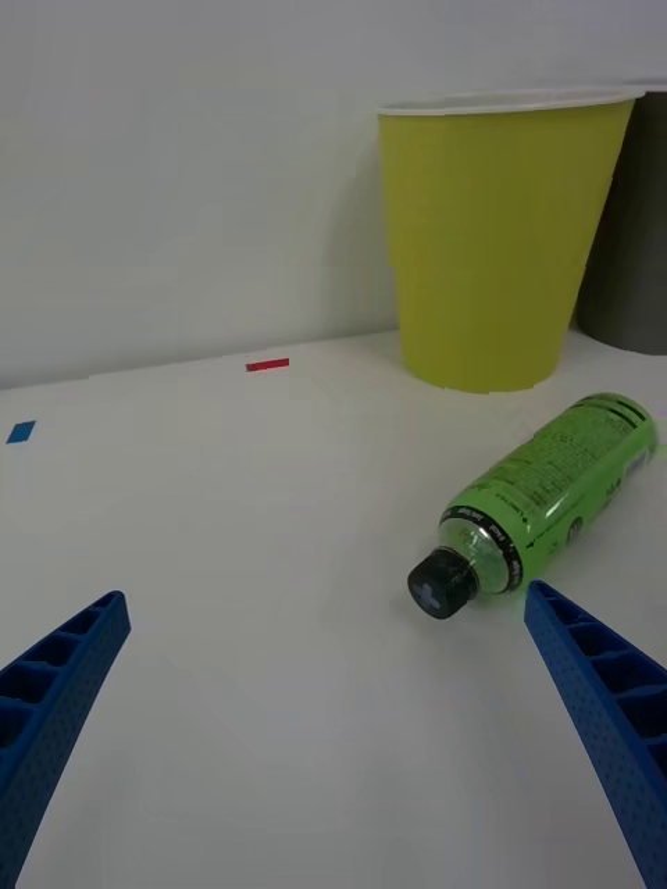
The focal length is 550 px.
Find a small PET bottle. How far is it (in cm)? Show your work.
Location: (557, 486)
Edge pixels: (492, 468), (566, 543)
Size in pixels = sqrt((566 - 492)^2 + (543 - 468)^2) = 105 px
Actual size ≈ 5.7 cm
Depth = focal length * actual size / size in pixels = 550 * 5.7 / 105 = 29.9 cm
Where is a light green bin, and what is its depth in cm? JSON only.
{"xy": [495, 250], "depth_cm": 42.1}
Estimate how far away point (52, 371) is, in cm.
59.6
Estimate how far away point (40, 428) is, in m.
0.515
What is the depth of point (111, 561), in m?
0.357
